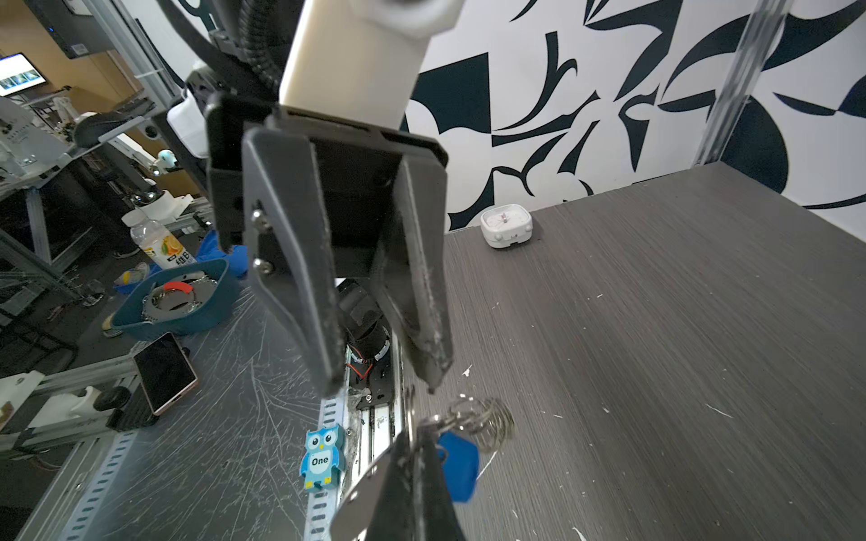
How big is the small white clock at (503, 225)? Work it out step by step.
True size ≈ 9.5 cm
Edges: (482, 232), (531, 218)
Size in pixels = √((531 - 482)² + (232 - 218)²) = 51 px
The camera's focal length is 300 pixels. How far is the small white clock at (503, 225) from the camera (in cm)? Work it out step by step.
Distance from the camera = focal length × true size / size in pixels = 300 × 9.5 / 51 = 55.9 cm
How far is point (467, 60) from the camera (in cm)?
53.7
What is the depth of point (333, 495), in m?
0.379
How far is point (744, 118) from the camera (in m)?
0.603
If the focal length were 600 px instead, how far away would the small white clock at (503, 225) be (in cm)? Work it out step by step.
Distance from the camera = focal length × true size / size in pixels = 600 × 9.5 / 51 = 111.8 cm
